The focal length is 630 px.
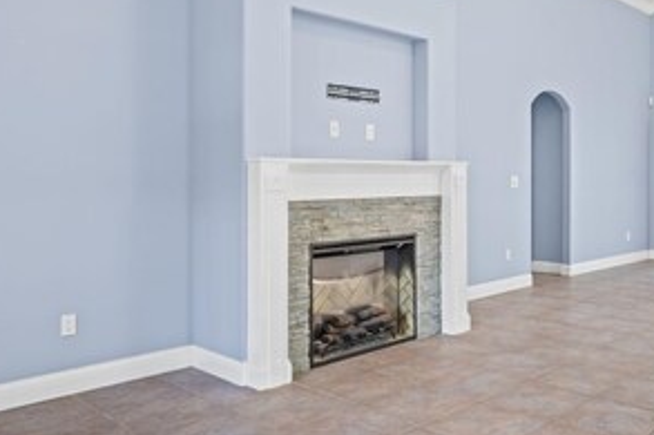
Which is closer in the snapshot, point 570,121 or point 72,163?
point 72,163

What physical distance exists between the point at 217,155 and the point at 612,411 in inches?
108

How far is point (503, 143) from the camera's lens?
631 cm

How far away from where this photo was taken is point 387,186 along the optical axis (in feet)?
15.2

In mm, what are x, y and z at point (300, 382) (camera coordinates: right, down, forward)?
(-118, 979, 4024)

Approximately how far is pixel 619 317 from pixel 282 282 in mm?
2952

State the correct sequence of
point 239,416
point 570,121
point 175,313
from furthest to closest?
1. point 570,121
2. point 175,313
3. point 239,416

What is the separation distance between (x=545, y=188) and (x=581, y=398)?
15.3 ft

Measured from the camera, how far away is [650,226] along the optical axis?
8.56 meters

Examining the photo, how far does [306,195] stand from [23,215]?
1.51 meters

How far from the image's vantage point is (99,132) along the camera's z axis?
4.04 meters

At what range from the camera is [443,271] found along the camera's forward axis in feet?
16.2

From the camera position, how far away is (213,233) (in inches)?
166

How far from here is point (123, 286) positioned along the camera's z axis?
419 centimetres

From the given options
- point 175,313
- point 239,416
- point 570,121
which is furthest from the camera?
point 570,121

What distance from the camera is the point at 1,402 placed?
3842 millimetres

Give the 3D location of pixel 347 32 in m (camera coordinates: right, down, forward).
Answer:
(0.16, -1.35, 4.56)

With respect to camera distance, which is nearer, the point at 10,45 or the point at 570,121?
the point at 10,45

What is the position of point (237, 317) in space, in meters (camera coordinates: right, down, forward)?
(-0.49, 0.58, 4.06)

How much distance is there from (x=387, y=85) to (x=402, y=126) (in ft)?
1.15

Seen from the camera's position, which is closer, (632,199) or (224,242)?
(224,242)

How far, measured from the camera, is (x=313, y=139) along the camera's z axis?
4.54m

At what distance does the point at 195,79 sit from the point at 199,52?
0.18 metres
